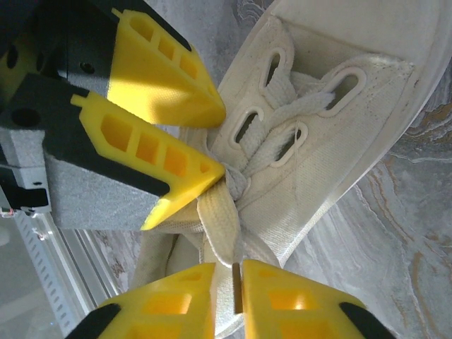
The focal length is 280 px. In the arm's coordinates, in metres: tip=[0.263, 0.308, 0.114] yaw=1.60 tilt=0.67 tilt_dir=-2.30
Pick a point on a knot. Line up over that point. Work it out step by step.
Knot: at (236, 180)
Spot straight below the gripper: (256, 256)
Error right in the picture ~ -0.010 m
Error up in the picture ~ 0.031 m
Picture right, in the arm's axes = (cos(yaw), sin(yaw)) = (cos(1.60), sin(1.60)) = (-0.029, 1.000)
Picture up, in the arm's axes = (-sin(yaw), cos(yaw)) = (-1.000, -0.029)
Move = error right * picture right + error up * picture up = -0.010 * (-0.029, 1.000) + 0.031 * (-1.000, -0.029) = (-0.031, -0.011) m
Goal = tip + move = (0.263, 0.308) + (-0.031, -0.011) = (0.232, 0.297) m
Distance to move = sqrt((-0.031)**2 + (-0.011)**2) = 0.033 m
Lined up already (within 0.02 m)? 0.033 >= 0.02, so no
